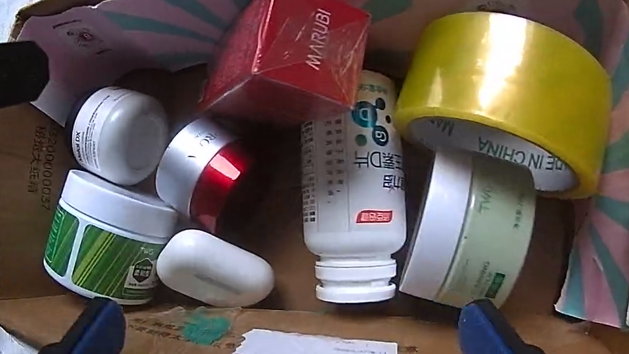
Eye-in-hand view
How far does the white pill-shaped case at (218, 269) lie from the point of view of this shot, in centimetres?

18.1 cm.

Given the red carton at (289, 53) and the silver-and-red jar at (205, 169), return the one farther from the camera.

The silver-and-red jar is the more distant one.

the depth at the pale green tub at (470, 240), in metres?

I'd estimate 0.129 m.

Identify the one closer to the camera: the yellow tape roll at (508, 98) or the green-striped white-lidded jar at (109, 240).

Looks like the yellow tape roll.

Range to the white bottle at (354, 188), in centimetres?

Roughly 16.4 cm.

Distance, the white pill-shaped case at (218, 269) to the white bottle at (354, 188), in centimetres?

About 7.3 cm, straight-line.

